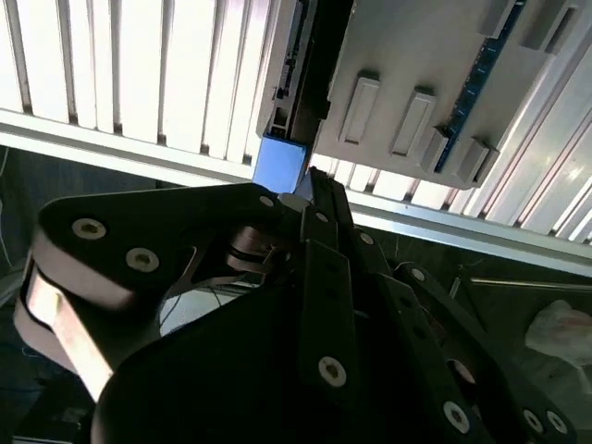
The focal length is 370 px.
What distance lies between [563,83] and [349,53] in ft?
0.580

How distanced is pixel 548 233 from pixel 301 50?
35.1 cm

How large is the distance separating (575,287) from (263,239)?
161.0 cm

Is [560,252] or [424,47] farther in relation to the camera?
[560,252]

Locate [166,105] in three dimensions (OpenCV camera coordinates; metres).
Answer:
(-0.112, -0.099, 0.317)

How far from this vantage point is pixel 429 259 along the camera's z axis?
1.389 meters

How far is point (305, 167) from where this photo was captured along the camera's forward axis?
173mm

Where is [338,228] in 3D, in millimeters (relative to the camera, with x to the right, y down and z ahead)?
(15, 3, 129)

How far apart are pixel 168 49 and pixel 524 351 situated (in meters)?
1.814

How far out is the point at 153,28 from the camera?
11.14 inches

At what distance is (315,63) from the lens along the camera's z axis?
0.150m

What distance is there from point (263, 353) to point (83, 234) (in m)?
0.042

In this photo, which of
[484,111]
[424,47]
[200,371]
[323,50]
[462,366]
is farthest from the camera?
[484,111]

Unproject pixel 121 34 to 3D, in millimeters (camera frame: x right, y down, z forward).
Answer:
(-137, -146, 286)

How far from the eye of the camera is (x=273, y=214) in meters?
0.109

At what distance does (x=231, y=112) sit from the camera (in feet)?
1.040

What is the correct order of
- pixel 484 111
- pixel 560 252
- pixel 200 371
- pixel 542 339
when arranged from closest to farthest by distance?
pixel 200 371 → pixel 484 111 → pixel 560 252 → pixel 542 339

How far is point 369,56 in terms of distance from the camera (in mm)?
279

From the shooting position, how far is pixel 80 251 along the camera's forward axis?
6.7cm

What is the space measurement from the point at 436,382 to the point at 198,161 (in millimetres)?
310

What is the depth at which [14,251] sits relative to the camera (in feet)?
4.918

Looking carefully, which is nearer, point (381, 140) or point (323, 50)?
point (323, 50)

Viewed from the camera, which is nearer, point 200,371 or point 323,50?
point 200,371
